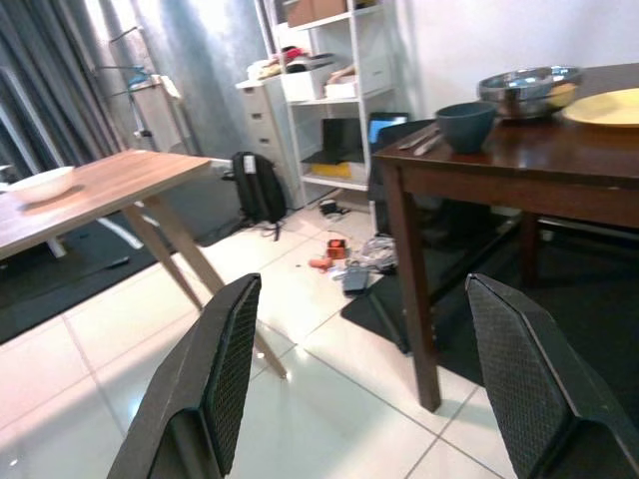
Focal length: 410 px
1. Next: point [416, 448] or the shiny metal bowl at [529, 91], which is closer to the camera?
the shiny metal bowl at [529, 91]
2. Next: point [444, 383] or point [557, 438], which is closer to the camera?
point [557, 438]
3. Next: point [10, 435] or point [220, 428], which is closer to the camera?
point [220, 428]
4. Next: point [400, 421] or point [208, 412], which is closer to the camera?
point [208, 412]
5. Calculate the distance from point [416, 448] to the shiny metal bowl at [529, 91]. Answer in inches.
31.2 in
